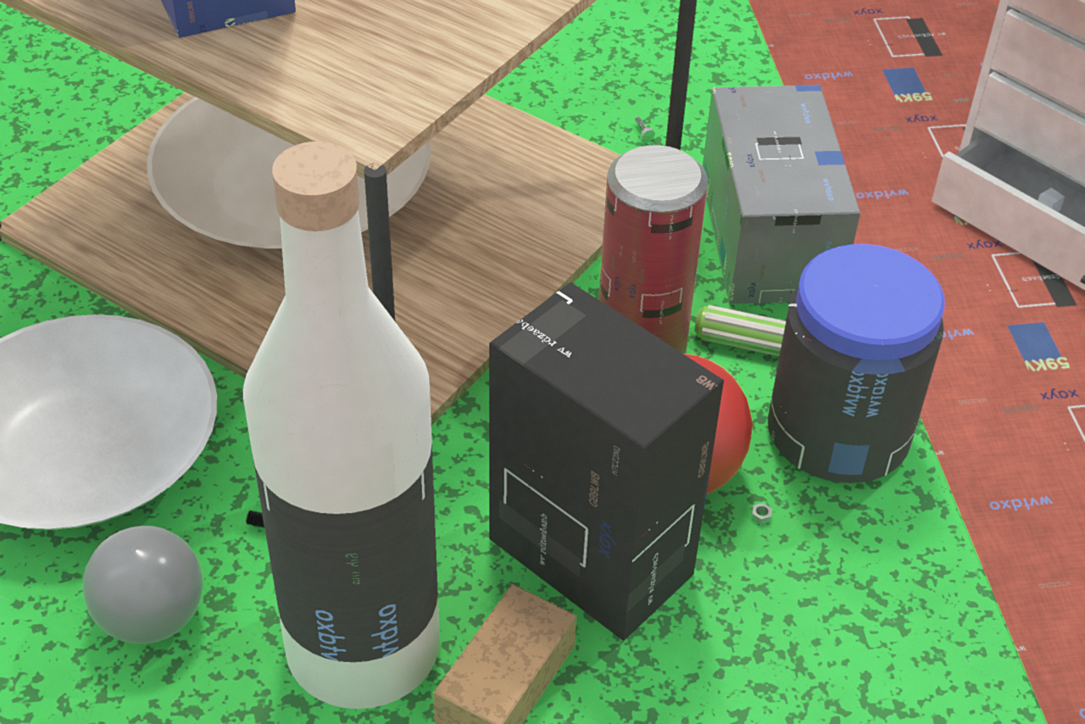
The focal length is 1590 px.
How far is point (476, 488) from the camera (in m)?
0.86
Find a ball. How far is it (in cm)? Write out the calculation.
Position in the image: (142, 585)
Edge pixels: (83, 584), (203, 584)
Apparent size = 203 − 83 = 120 px
Actual size ≈ 5.5 cm
Distance from the camera = focal length × actual size ÷ apparent size = 1590 × 5.5 ÷ 120 = 72.9 cm
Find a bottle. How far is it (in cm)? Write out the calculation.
Position in the image: (342, 453)
Edge pixels: (248, 429), (430, 420)
Apparent size = √((430 − 248)² + (429 − 420)²) = 182 px
Actual size ≈ 7.3 cm
Distance from the camera = focal length × actual size ÷ apparent size = 1590 × 7.3 ÷ 182 = 63.8 cm
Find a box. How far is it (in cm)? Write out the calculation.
Position in the image: (507, 662)
Edge pixels: (468, 644), (542, 693)
Apparent size = √((542 − 468)² + (693 − 644)²) = 89 px
Actual size ≈ 4.2 cm
Distance from the camera = focal length × actual size ÷ apparent size = 1590 × 4.2 ÷ 89 = 75.0 cm
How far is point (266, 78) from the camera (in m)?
0.77
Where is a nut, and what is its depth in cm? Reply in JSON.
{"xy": [763, 509], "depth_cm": 84.9}
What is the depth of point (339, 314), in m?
0.60
